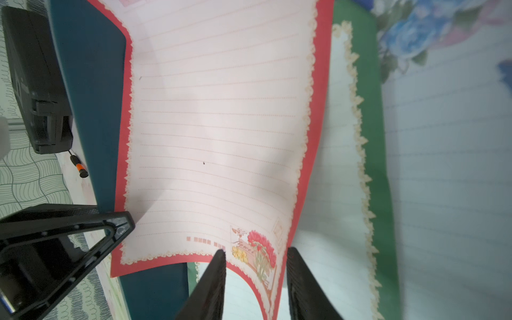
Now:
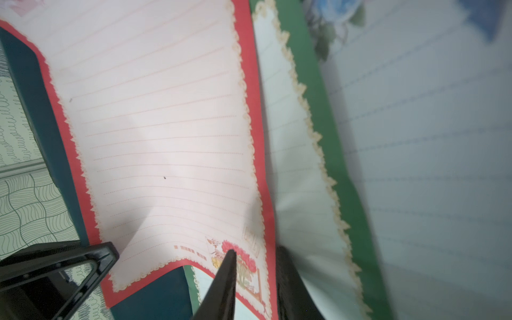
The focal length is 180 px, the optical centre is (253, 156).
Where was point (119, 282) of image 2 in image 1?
[127, 256]
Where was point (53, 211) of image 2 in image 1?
[22, 178]
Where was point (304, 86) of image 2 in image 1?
[361, 99]
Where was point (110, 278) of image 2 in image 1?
[121, 249]
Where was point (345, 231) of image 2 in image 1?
[370, 220]
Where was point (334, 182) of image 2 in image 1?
[369, 179]
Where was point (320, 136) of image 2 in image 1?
[366, 140]
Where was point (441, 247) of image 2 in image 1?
[453, 232]
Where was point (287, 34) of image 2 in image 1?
[356, 55]
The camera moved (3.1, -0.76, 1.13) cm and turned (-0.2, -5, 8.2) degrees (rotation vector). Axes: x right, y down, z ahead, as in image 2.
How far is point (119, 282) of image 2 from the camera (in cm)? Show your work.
Same point in image 1: (127, 256)
Lens distortion: small, but non-square pixels can throw off triangulation
Depth by eye ≈ 14.3 cm
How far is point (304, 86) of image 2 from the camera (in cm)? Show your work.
Same point in image 1: (361, 99)
Lens distortion: small
Without the rotation = (361, 99) rotated by (0.2, 5, -8.2) degrees = (374, 78)
Shift in x = 374 - 304 = 70 px
Pixels from centre = 374 - 253 = 121 px
Depth = (focal length * move right - pixels from centre * move ahead) / shift = (180 * 3.1 - 121 * 1.13) / 70 = (558 - 136.73) / 70 = 421.27 / 70 = 6.0 cm
